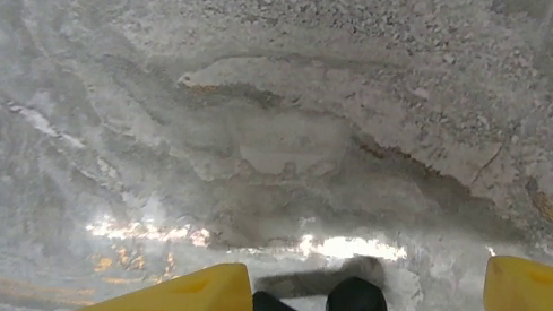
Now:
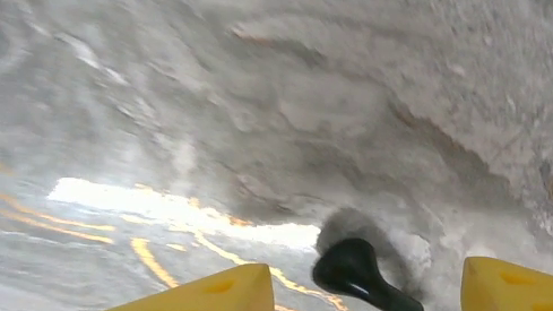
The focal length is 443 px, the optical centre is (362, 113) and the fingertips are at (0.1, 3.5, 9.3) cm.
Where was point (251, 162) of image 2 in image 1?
[220, 211]
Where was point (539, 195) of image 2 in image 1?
[530, 213]
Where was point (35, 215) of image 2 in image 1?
[17, 286]
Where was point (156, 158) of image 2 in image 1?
[125, 218]
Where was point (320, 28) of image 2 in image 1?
[269, 68]
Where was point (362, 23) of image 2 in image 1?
[312, 57]
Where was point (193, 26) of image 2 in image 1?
[142, 82]
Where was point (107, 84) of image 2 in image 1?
[66, 149]
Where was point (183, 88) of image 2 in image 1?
[142, 145]
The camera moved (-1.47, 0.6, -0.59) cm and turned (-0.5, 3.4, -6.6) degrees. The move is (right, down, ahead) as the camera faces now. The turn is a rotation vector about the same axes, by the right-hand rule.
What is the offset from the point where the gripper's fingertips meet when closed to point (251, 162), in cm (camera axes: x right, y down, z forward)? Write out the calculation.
Same point in image 1: (220, 211)
Lens distortion: small
Without the rotation = (220, 211) rotated by (0.5, -3.4, 6.6) degrees = (180, 190)
Parallax in x = 180 - 251 = -71 px
Pixels from centre = 180 - 362 = -182 px
Depth = (focal length * move right - pixels from centre * move ahead) / parallax = (443 * (-1.47) - (-182) * (-0.59)) / (-71) = (-651.21 - 107.38) / (-71) = -758.59 / (-71) = 10.7 cm
Right of the camera = (x - centre x) * depth / focal length = (251 - 362) * 10.7 / 443 = -2.7 cm
Down from the camera = (y - centre y) * depth / focal length = (162 - 113) * 10.7 / 443 = 1.2 cm
From the fingertips = (right, down, depth) - fingertips = (-2.7, 1.2, 10.7) - (0.1, 3.5, 9.3) = (-2.8, -2.3, 1.4) cm
Would closing now pinch that exact spot? no
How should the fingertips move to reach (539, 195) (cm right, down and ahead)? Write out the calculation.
Same point in image 1: (530, 213)
Lens distortion: small
Without the rotation = (530, 213) rotated by (0.5, -3.4, 6.6) degrees = (488, 224)
Parallax in x = 488 - 539 = -51 px
Pixels from centre = 488 - 362 = 126 px
Depth = (focal length * move right - pixels from centre * move ahead) / parallax = (443 * (-1.47) - 126 * (-0.59)) / (-51) = (-651.21 - (-74.34)) / (-51) = -576.87 / (-51) = 11.3 cm
Right of the camera = (x - centre x) * depth / focal length = (539 - 362) * 11.3 / 443 = 4.5 cm
Down from the camera = (y - centre y) * depth / focal length = (195 - 113) * 11.3 / 443 = 2.1 cm
From the fingertips = (right, down, depth) - fingertips = (4.5, 2.1, 11.3) - (0.1, 3.5, 9.3) = (4.4, -1.4, 2.0) cm
Would closing now pinch that exact spot? no
